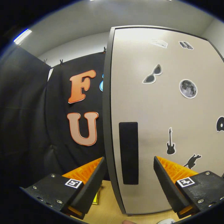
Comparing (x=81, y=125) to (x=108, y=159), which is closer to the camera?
(x=108, y=159)

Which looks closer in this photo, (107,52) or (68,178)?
(68,178)

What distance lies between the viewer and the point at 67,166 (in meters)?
0.76

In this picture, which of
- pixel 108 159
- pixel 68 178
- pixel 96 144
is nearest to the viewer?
pixel 68 178

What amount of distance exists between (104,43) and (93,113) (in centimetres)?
99.4

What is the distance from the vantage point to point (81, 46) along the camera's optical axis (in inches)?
42.55

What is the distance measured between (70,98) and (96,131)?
0.40 meters

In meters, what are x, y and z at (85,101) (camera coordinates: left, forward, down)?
(0.207, 0.785, -0.094)

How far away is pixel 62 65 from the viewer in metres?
0.97

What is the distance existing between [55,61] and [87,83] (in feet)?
2.74

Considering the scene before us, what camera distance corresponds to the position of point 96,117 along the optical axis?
0.73 metres

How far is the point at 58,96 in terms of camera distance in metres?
0.88

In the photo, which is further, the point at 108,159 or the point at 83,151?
the point at 83,151

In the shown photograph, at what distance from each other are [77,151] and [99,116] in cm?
40.0

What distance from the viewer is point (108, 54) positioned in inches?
10.00

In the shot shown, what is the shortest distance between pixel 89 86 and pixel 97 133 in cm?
43.0

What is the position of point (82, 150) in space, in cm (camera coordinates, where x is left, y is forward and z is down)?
(25.0, 75.2, 34.5)

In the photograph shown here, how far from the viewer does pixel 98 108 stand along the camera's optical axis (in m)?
0.74

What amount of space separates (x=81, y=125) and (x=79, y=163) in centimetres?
39.4

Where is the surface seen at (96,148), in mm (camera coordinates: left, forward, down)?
(130, 717, 313)

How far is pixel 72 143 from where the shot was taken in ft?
2.57

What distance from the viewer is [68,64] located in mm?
957

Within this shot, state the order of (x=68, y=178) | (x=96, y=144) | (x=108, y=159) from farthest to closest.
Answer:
(x=96, y=144), (x=108, y=159), (x=68, y=178)
